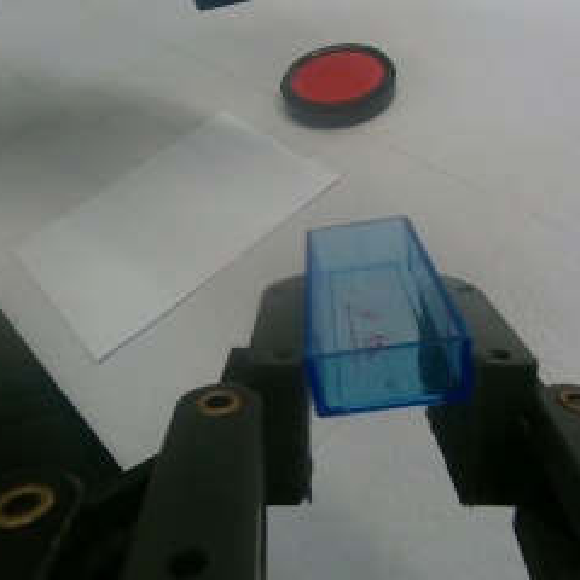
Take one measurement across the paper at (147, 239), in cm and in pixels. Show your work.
Actual size ≈ 14.6 cm
Edges: (56, 305), (280, 145)
Size in the image = sqrt((280 - 56)^2 + (305 - 145)^2) = 275 px
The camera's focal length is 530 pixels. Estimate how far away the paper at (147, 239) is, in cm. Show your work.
Depth = focal length * actual size / size in the image = 530 * 14.6 / 275 = 28.1 cm
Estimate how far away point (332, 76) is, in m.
0.316
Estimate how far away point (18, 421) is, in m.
0.212
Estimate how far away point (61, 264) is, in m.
0.270
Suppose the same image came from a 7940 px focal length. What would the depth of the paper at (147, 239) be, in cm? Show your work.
Depth = focal length * actual size / size in the image = 7940 * 14.6 / 275 = 421.5 cm
